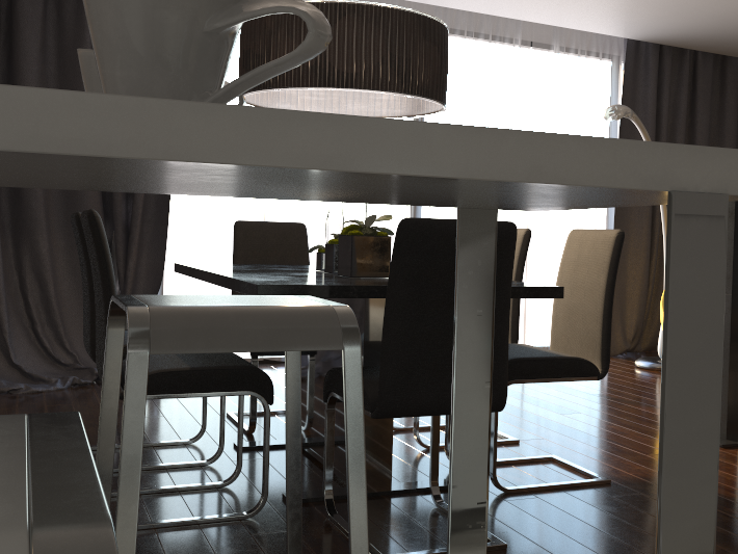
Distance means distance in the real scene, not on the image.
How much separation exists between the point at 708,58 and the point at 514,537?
587cm

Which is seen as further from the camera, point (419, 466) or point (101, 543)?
point (419, 466)

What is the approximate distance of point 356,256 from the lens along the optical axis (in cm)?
323

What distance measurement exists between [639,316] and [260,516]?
4.98 meters

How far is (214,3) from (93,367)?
518 cm

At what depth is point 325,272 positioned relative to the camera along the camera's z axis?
11.8ft

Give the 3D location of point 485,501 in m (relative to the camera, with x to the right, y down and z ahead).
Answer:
(0.18, 0.35, 1.41)

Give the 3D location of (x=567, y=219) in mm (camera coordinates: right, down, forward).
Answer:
(1616, -466, 7357)

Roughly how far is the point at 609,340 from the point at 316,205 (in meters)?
3.36

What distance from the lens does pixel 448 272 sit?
2.55 metres

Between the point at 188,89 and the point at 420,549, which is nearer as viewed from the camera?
the point at 188,89

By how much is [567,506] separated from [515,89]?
181 inches

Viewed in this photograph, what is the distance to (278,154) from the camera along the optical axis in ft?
2.11

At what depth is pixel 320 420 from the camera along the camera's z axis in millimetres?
3634

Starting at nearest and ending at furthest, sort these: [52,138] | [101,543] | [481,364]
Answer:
[101,543] < [52,138] < [481,364]

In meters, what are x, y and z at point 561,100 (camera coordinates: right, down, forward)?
(1.56, -1.43, 7.29)

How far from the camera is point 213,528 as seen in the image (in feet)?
9.38

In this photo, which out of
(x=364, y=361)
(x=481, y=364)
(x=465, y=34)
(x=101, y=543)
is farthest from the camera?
(x=465, y=34)

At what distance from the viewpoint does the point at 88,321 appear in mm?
3463

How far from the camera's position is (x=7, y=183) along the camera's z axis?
1060mm

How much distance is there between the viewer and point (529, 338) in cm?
729

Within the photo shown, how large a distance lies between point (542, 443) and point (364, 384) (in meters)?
1.68

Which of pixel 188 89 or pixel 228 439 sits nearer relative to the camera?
pixel 188 89
